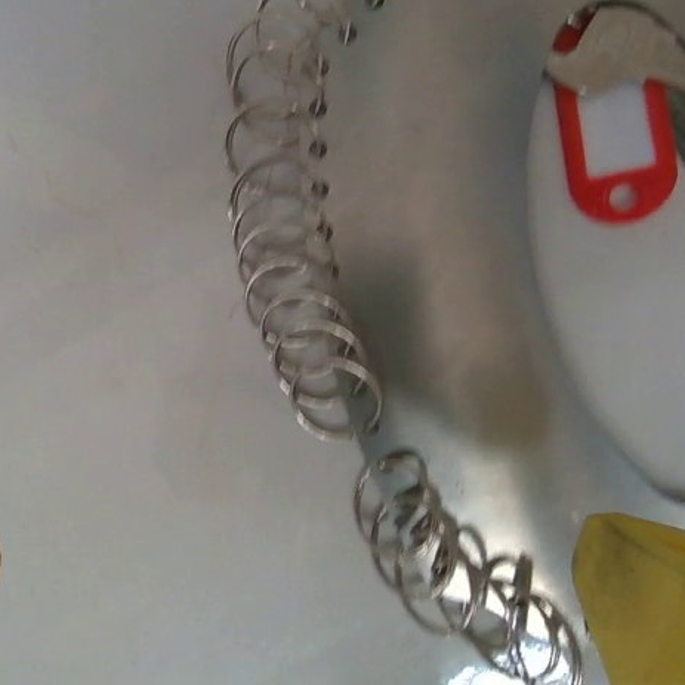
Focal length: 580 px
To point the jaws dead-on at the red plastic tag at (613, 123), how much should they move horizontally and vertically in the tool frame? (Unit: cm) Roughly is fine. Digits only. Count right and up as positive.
[8, 6]
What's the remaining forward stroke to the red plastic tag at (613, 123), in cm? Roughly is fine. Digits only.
7
